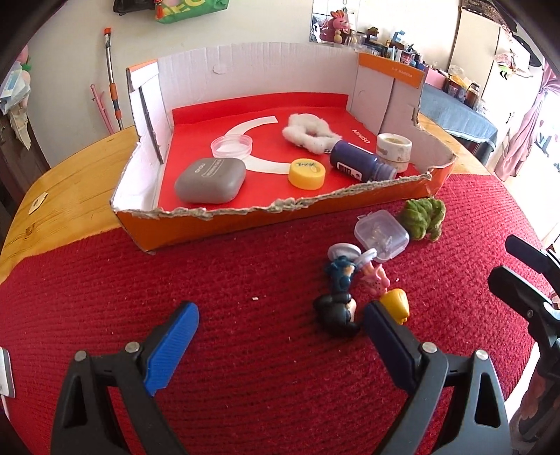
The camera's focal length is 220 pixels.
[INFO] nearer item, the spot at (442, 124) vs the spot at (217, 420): the spot at (217, 420)
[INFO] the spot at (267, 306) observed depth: 11.8 cm
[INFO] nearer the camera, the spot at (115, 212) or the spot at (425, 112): the spot at (115, 212)
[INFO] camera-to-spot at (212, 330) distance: 10.8 cm
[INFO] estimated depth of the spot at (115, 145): 24.0 cm
